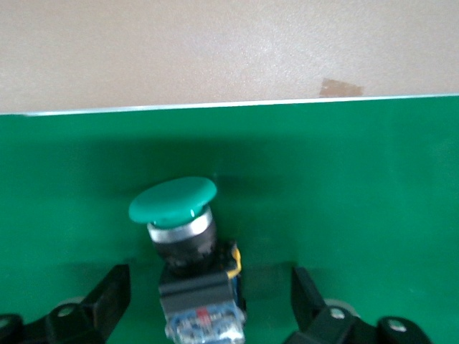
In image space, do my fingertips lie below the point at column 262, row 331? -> no
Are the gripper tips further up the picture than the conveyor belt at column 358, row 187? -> no
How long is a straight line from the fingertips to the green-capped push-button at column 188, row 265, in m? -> 0.039
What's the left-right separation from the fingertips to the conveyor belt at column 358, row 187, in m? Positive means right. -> +0.072
